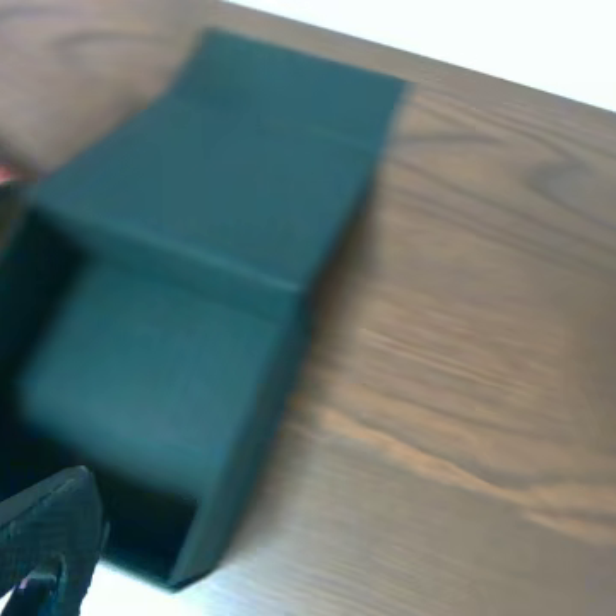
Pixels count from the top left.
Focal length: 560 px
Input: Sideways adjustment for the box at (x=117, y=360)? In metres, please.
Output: 0.182 m to the left
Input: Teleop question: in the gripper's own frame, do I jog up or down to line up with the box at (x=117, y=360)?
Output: down
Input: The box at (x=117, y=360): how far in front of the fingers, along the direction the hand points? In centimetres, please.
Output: 28.2 cm
